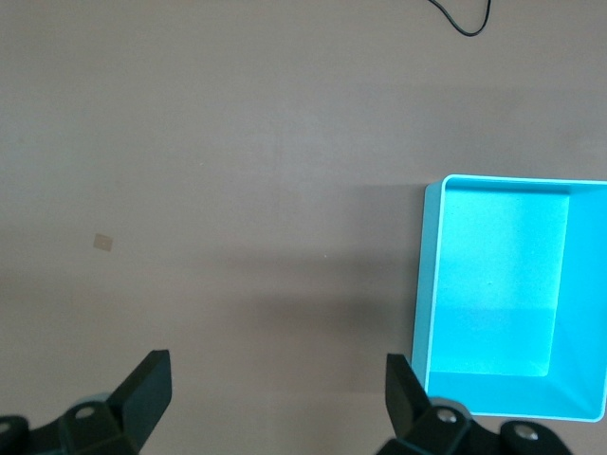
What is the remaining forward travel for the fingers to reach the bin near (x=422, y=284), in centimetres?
37 centimetres

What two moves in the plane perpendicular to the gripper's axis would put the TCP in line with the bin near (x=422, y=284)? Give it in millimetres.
187 millimetres right; 67 millimetres down

